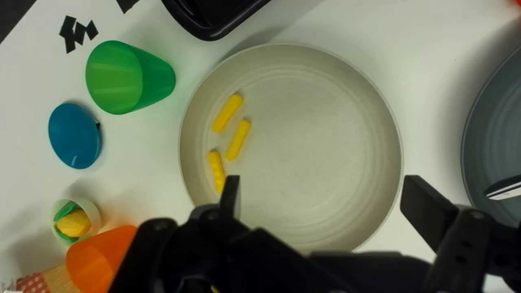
I'm wondering whether the blue disc @ (x=74, y=136) is less wide than 5 centimeters.
No.
From the camera's point of view, which is nearer: the pale plate @ (x=309, y=134) or the small bowl @ (x=95, y=216)?
The pale plate.
